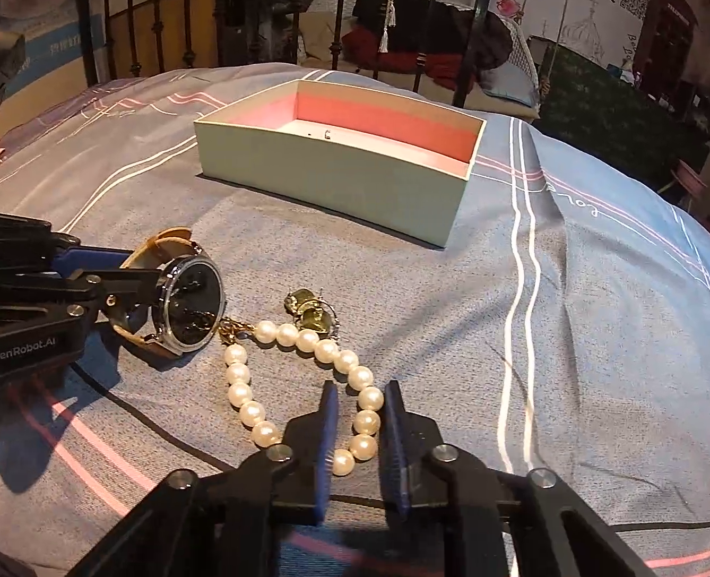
1. Checking: how far is the surface at (488, 402) from my camera right now?
approx. 121 millimetres
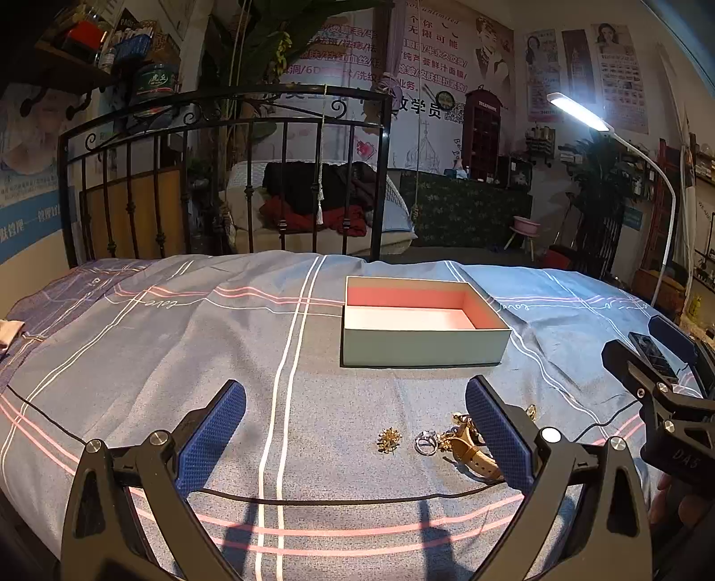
2. Checking: how far is the surface at (542, 147) from my camera right now?
approx. 2377 millimetres
